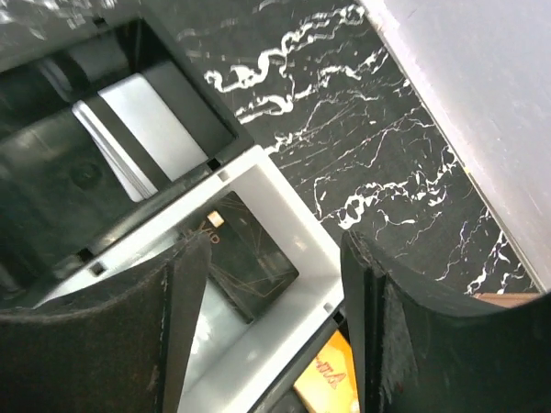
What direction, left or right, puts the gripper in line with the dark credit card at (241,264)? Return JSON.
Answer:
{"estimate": "left"}
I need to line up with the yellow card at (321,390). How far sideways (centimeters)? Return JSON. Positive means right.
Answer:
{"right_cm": 3}
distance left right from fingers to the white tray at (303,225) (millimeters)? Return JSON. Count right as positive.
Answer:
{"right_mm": 15}
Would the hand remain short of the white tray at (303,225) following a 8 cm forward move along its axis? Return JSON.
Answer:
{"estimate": false}
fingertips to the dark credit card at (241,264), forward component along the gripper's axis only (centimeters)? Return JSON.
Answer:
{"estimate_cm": 6}
